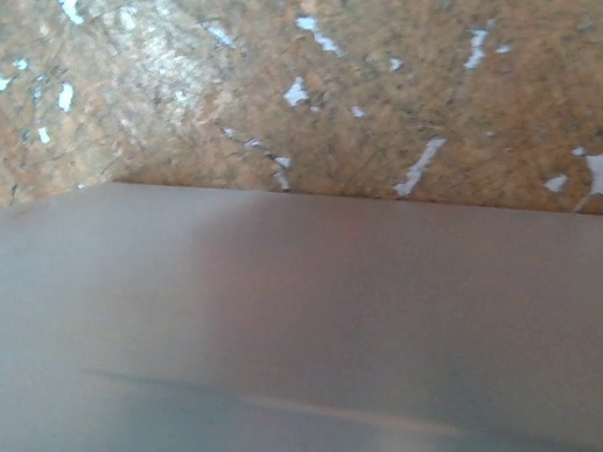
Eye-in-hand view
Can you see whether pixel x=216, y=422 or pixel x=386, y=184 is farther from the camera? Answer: Pixel x=386, y=184 is further.
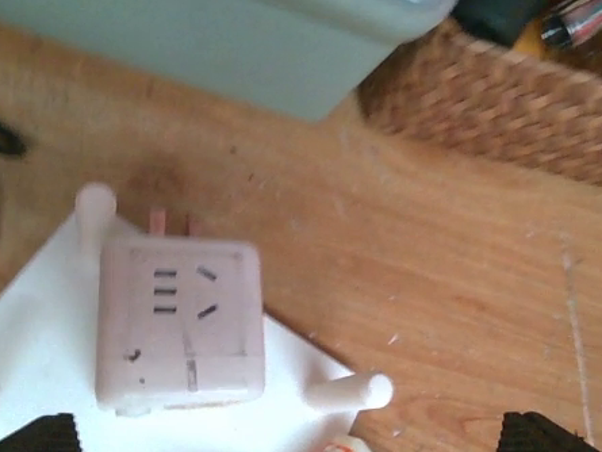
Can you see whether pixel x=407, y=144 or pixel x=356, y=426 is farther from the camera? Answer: Pixel x=407, y=144 is further.
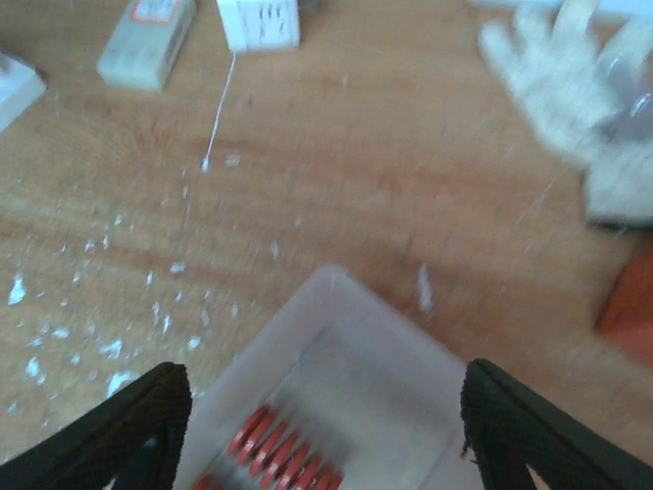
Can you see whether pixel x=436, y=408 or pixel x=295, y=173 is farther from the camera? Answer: Pixel x=295, y=173 is further.
